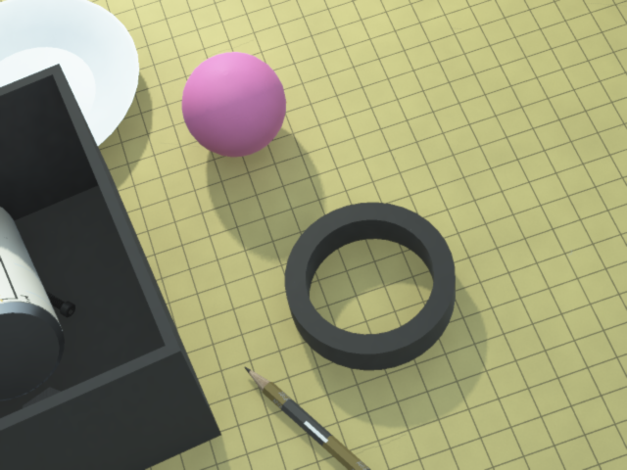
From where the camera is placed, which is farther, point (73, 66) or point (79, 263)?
point (73, 66)

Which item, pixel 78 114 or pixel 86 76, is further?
pixel 86 76

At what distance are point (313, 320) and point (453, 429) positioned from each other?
101mm

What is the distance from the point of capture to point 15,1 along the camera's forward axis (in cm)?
84.5

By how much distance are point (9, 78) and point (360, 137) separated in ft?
0.823

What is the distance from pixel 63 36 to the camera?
0.841 m

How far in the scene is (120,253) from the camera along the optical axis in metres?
0.756

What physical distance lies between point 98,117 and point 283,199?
141 millimetres

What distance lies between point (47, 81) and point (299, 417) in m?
0.240

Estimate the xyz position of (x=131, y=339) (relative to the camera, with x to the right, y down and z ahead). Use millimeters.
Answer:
(-110, 63, 725)

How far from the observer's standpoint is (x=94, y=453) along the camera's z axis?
642 mm

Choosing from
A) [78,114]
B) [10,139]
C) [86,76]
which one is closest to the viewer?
[78,114]

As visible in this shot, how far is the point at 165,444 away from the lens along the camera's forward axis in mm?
669

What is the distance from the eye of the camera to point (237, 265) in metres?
0.746

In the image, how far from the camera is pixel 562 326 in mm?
704

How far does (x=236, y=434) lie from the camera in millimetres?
691

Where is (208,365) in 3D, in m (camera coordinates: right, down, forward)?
(-0.063, 0.078, 0.714)
